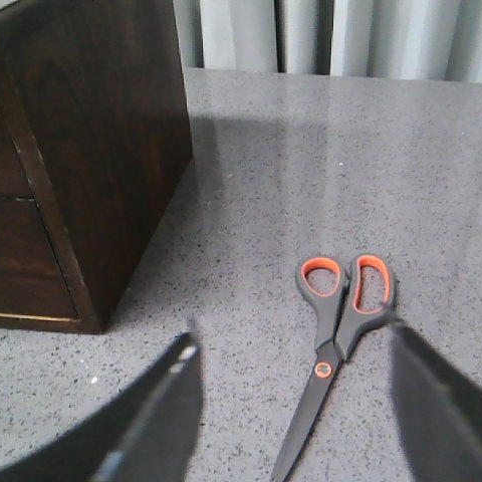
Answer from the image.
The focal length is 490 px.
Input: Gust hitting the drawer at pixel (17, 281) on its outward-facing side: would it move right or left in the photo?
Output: right
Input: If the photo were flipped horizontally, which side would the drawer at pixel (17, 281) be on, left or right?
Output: right
